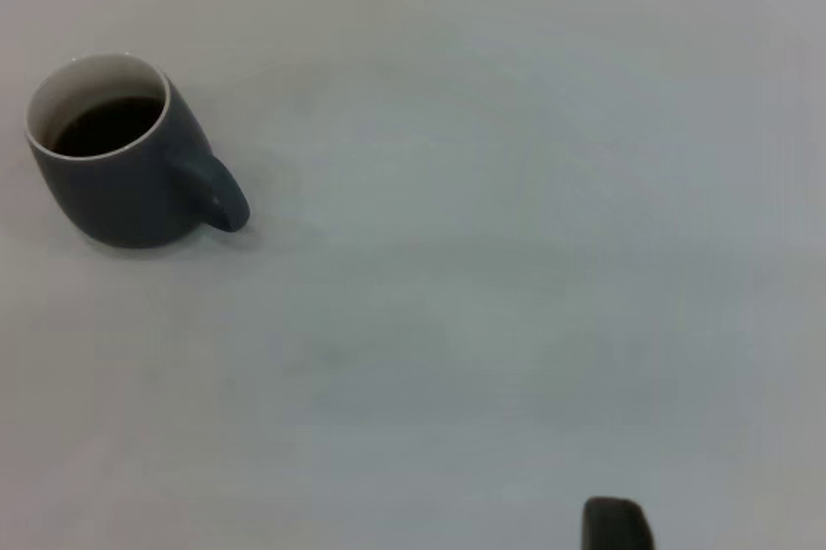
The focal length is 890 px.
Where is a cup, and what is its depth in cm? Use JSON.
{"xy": [125, 188], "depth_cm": 51.4}
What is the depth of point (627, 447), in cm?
49.9
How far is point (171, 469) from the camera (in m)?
0.493
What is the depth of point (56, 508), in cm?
48.3
